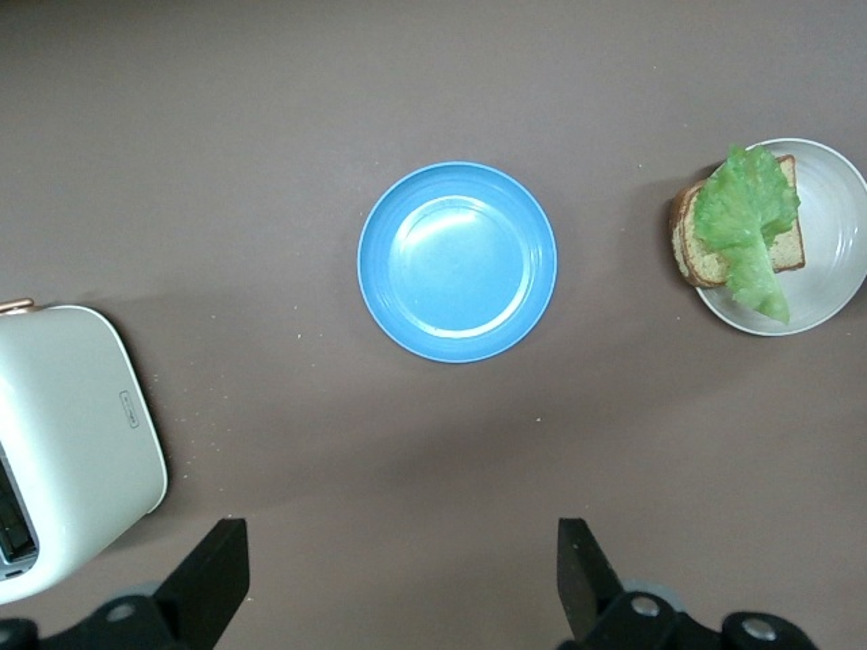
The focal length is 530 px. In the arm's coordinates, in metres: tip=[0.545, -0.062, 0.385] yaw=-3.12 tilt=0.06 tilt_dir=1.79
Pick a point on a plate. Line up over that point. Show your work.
Plate: pixel (455, 247)
Spot straight below the gripper: (423, 337)
Error right in the image ≈ 0.035 m
Error up in the image ≈ 0.090 m
Image right, in the arm's axes = (cos(yaw), sin(yaw)) = (cos(-3.12), sin(-3.12)) = (-1.000, -0.022)
Image up, in the arm's axes = (-sin(yaw), cos(yaw)) = (0.022, -1.000)
Move = error right × image right + error up × image up = 0.035 × (-1.000, -0.022) + 0.090 × (0.022, -1.000) = (-0.033, -0.091) m
Goal = tip + move = (0.545, -0.062) + (-0.033, -0.091) = (0.512, -0.153) m
Length of the move = √((-0.033)² + (-0.091)²) = 0.097 m
Lined up before the move (within 0.02 m)? 0.097 ≥ 0.02, so no
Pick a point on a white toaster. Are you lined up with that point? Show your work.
White toaster: pixel (83, 473)
Spot straight below the gripper: (423, 337)
Error right in the image ≈ -0.280 m
Error up in the image ≈ -0.088 m
Image right, in the arm's axes = (cos(yaw), sin(yaw)) = (cos(-3.12), sin(-3.12)) = (-1.000, -0.022)
Image up, in the arm's axes = (-sin(yaw), cos(yaw)) = (0.022, -1.000)
Move = error right × image right + error up × image up = -0.280 × (-1.000, -0.022) + (-0.088) × (0.022, -1.000) = (0.278, 0.094) m
Goal = tip + move = (0.545, -0.062) + (0.278, 0.094) = (0.823, 0.032) m
Length of the move = √(0.278² + 0.094²) = 0.293 m
Lined up (within 0.02 m)? 0.293 ≥ 0.02, so no
